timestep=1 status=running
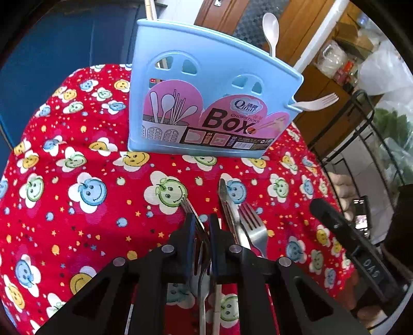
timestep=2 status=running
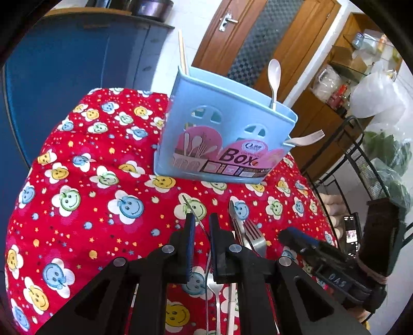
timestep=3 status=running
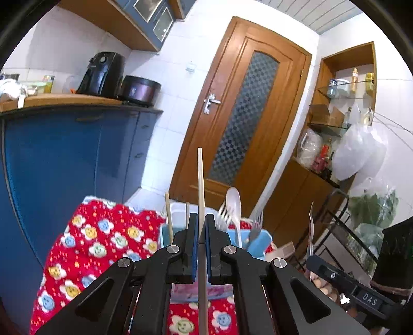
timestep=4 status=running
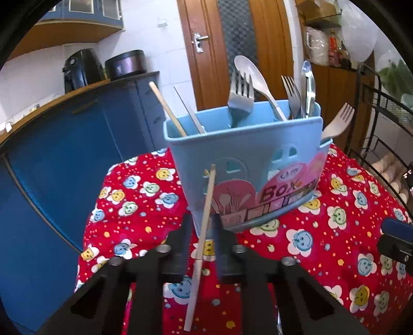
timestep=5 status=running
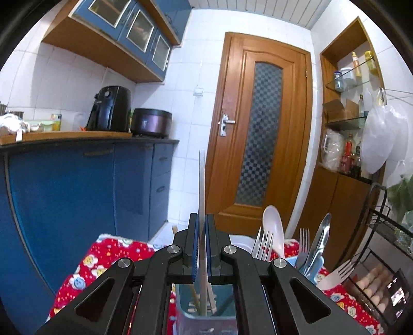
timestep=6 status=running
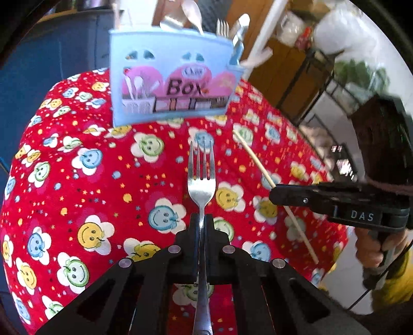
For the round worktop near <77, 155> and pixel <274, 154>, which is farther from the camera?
pixel <274, 154>

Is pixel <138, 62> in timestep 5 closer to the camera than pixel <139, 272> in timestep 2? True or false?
false

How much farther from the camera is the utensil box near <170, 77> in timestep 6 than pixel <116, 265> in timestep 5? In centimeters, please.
9.8cm

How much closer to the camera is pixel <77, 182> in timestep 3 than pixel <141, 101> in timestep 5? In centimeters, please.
79.0cm

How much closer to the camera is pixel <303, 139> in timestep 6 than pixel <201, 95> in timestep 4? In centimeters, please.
87.4cm

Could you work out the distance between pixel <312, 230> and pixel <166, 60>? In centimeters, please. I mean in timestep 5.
about 185.8cm

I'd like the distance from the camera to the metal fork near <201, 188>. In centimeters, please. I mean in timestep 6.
about 13.5cm

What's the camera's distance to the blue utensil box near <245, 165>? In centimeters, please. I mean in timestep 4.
about 12.5cm

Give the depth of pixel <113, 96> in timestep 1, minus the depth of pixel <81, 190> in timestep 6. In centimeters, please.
7.8cm

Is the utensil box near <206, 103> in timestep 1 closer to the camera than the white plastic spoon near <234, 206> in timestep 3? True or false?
true

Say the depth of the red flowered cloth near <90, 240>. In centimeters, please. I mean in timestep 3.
about 25.6cm

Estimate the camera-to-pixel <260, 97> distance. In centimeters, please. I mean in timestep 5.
about 115.2cm

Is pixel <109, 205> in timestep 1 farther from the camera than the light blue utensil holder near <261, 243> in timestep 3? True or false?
false

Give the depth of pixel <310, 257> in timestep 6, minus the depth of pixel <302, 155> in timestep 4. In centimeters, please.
2.3cm

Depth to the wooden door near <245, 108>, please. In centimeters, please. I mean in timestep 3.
about 123.6cm

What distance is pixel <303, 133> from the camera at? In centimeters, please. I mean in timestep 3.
about 110.6cm

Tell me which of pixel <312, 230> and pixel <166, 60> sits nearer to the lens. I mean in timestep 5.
pixel <312, 230>

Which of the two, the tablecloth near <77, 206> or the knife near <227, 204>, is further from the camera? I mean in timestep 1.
the knife

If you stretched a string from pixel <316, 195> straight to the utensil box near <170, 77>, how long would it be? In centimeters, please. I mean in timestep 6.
about 19.7cm

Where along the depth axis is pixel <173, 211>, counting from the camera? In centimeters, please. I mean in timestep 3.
about 35.3cm

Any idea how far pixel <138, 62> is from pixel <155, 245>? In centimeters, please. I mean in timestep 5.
about 111.8cm

